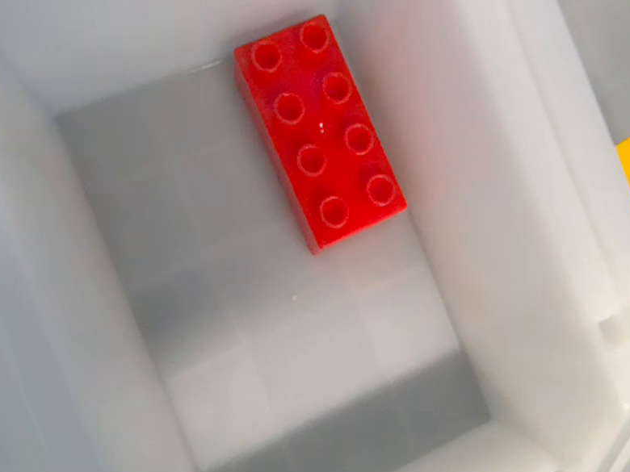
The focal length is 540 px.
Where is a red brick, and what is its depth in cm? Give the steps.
Location: (320, 131)
Edge pixels: (274, 33), (360, 231)
Size in the image = √((360 - 274)² + (231 - 33)²) = 216 px
Real size ≈ 6.2 cm
Distance from the camera = focal length · real size / size in the image = 540 · 6.2 / 216 = 15.5 cm
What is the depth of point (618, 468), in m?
0.137
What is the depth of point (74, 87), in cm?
16.1
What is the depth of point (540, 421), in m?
0.155
